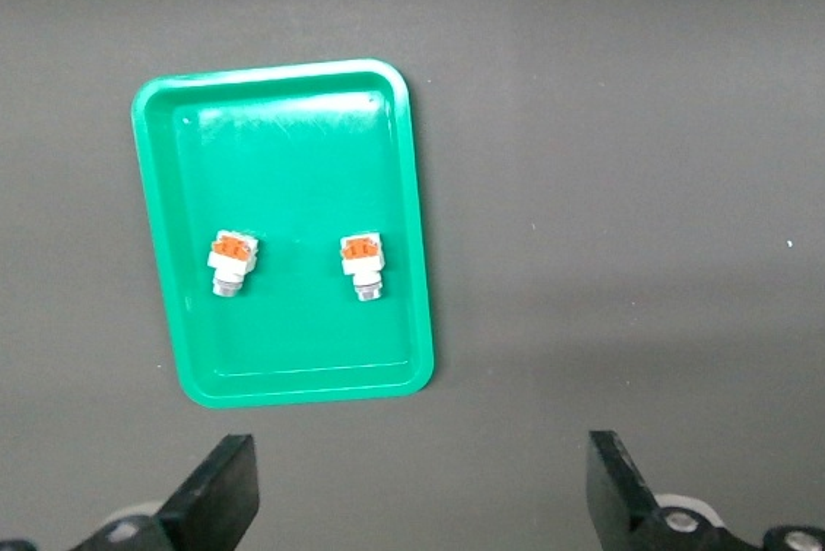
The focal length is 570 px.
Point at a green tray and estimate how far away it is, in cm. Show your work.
Position in the image: (291, 155)
Opposite edges: (267, 68), (298, 402)
Apparent size = sqrt((298 - 267)**2 + (402 - 68)**2) = 335 px
Real size ~ 33.1 cm
Depth = focal length * real size / apparent size = 570 * 33.1 / 335 = 56.3 cm
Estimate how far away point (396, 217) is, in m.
0.574
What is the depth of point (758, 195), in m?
0.565
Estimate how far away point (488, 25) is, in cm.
53.9
